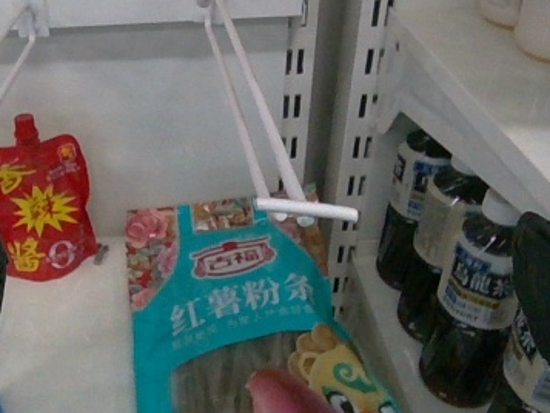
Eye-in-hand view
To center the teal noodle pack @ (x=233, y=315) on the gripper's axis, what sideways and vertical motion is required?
2.4 centimetres right and 33.2 centimetres down

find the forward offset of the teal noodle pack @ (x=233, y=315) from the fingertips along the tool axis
28.3 centimetres

